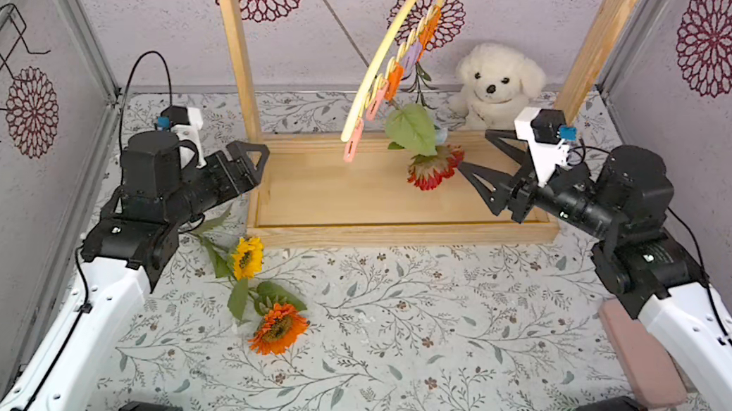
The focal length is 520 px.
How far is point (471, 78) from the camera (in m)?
1.036
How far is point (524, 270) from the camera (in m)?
0.952
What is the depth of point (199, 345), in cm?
86.3
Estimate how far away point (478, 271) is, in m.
0.952
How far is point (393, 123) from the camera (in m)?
0.816
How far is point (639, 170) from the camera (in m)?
0.545
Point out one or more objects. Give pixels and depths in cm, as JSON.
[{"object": "orange artificial flower", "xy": [282, 324], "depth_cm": 84.4}]
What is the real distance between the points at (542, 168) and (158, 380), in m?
0.664
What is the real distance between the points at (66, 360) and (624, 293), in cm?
54.2
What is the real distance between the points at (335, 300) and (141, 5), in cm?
72.2
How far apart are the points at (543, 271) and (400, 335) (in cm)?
29.1
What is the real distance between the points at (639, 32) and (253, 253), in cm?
93.5
